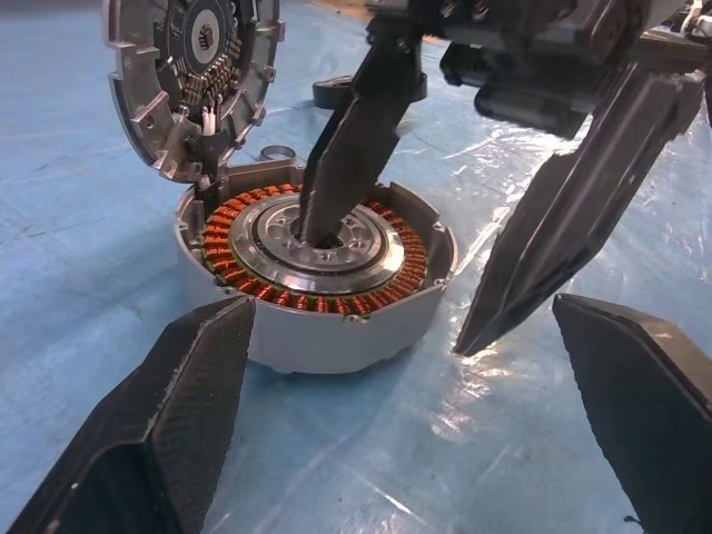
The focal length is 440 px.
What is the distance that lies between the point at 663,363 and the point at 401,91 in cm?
10.9

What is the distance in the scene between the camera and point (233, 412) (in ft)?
0.297

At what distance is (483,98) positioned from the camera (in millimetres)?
134

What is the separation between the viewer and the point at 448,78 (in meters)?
0.142

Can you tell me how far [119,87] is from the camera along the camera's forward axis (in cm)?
10.4

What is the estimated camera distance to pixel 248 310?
3.76 inches

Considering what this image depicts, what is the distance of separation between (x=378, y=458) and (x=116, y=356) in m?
0.085

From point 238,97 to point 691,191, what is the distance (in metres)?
0.329

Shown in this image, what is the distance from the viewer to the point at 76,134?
0.234m

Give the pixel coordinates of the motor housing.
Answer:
[322,268]

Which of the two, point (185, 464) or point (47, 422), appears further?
point (47, 422)

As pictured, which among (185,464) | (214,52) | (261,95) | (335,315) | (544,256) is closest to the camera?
(185,464)

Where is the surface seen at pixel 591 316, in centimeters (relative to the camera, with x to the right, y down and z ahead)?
(4.3, 0.8, 8.3)

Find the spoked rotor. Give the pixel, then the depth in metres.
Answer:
(330, 94), 0.306 metres

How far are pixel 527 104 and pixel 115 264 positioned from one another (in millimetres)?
152

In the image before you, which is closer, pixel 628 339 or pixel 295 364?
pixel 628 339

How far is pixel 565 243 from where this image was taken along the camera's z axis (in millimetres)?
97

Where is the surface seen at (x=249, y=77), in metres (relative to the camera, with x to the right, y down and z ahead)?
(-0.041, -0.071, 0.158)

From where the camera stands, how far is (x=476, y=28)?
0.105m
